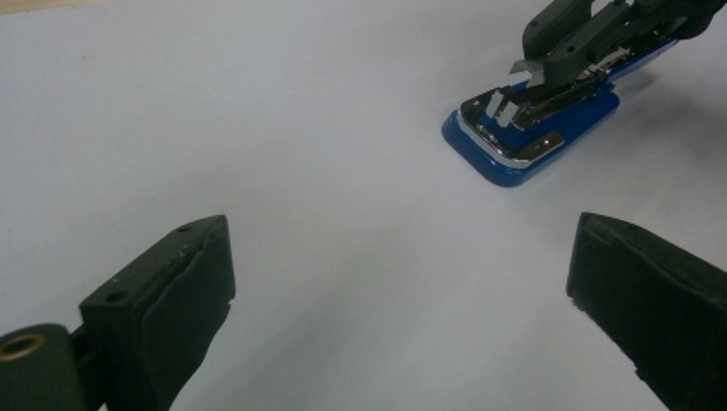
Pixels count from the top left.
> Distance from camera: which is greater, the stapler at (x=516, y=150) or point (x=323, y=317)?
That's the stapler at (x=516, y=150).
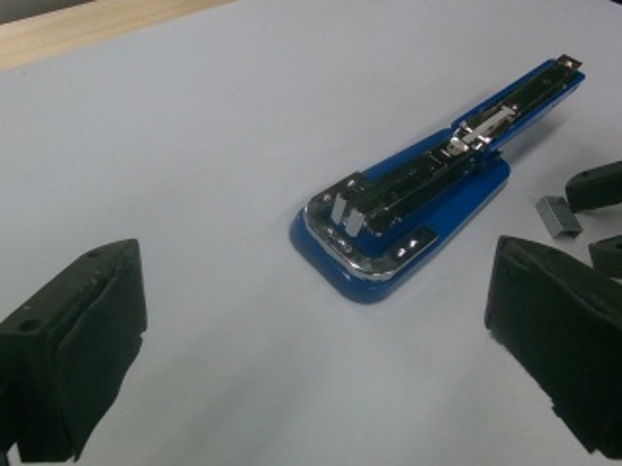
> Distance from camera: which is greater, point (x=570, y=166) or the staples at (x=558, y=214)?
That's point (x=570, y=166).
